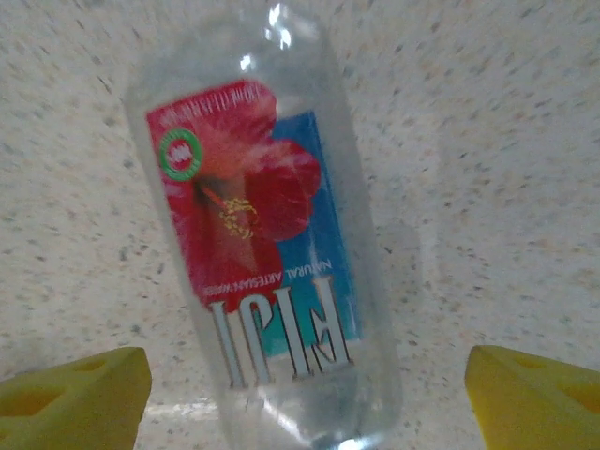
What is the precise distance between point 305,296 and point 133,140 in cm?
9.7

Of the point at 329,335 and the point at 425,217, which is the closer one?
the point at 329,335

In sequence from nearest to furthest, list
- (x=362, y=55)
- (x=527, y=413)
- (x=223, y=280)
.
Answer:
1. (x=527, y=413)
2. (x=223, y=280)
3. (x=362, y=55)

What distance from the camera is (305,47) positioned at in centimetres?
13.5

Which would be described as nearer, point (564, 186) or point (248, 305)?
point (248, 305)

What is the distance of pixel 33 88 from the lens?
140mm

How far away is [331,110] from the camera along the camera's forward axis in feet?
0.451

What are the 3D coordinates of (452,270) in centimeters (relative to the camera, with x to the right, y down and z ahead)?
(5.9, 1.6, 14.4)

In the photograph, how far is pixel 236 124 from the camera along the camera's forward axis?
0.086 meters

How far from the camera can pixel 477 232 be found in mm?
141

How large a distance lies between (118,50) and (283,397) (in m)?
0.135

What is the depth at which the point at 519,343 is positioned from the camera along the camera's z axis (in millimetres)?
146

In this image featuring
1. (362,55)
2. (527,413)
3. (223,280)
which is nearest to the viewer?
(527,413)

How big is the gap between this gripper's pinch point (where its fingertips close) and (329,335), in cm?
0.9

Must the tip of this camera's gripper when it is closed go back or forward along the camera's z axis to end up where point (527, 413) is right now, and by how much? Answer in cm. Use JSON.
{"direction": "back", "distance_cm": 2.3}

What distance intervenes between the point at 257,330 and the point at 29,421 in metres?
0.047

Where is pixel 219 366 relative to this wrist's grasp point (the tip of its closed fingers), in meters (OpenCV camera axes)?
(-0.023, 0.001, 0.002)

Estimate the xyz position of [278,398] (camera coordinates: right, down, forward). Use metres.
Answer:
(-0.006, 0.046, 0.098)

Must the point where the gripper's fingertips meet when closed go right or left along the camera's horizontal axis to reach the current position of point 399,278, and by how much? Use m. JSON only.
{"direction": "right", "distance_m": 0.037}

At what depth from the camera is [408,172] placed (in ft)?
0.457

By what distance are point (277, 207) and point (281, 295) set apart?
0.072 feet

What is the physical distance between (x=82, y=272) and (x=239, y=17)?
11.8 cm

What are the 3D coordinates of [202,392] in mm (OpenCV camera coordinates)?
(-41, 69, 154)

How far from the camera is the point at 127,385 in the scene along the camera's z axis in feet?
0.270

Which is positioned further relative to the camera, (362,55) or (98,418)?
(362,55)

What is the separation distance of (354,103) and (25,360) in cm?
17.2

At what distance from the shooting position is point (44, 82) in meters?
0.140
